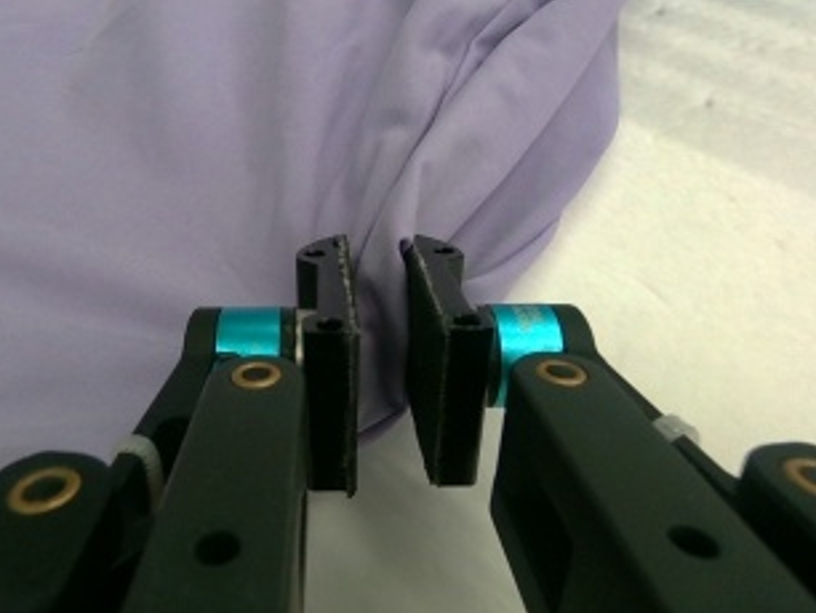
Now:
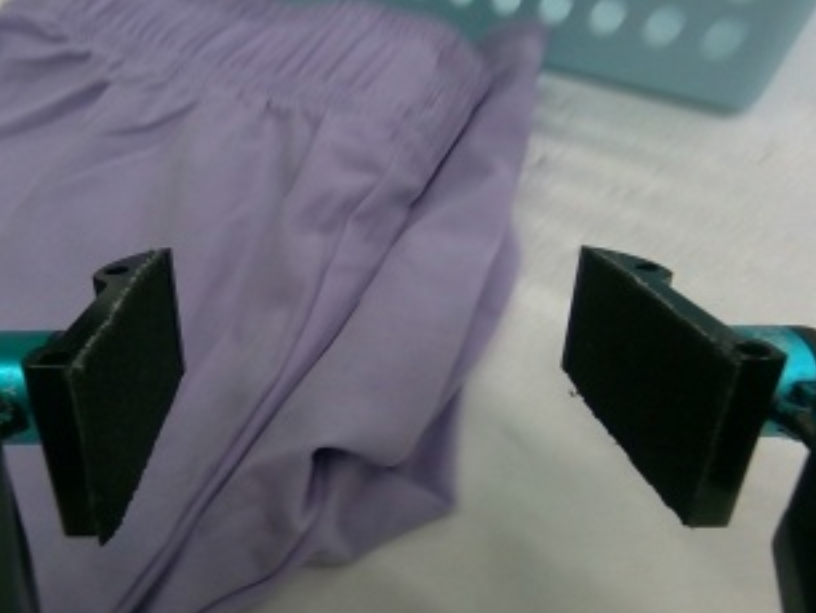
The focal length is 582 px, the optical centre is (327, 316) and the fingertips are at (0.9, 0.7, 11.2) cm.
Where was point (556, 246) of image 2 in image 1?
[684, 98]
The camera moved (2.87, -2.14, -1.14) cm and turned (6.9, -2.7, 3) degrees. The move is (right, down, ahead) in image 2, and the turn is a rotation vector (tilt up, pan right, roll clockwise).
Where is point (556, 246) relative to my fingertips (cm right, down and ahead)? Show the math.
Match in image 1: (684, 98)
Lens distortion: small
Corrected for the turn = (684, 98) rotated by (-6.9, 2.7, -3) degrees = (698, 151)
Parallax in x = 698 - 556 = 142 px
Pixels from centre = 698 - 327 = 371 px
Depth = (focal length × move right - pixels from centre × move ahead) / parallax = (582 × 2.87 - 371 × (-1.14)) / 142 = (1670.34 - (-422.94)) / 142 = 2093.28 / 142 = 14.7 cm
Right of the camera = (x - centre x) × depth / focal length = (556 - 327) × 14.7 / 582 = 5.8 cm
Down from the camera = (y - centre y) × depth / focal length = (246 - 316) × 14.7 / 582 = -1.8 cm
Offset = (right, down, depth) - fingertips = (5.8, -1.8, 14.7) - (0.9, 0.7, 11.2) = (4.9, -2.5, 3.5) cm
Between the fingers? no
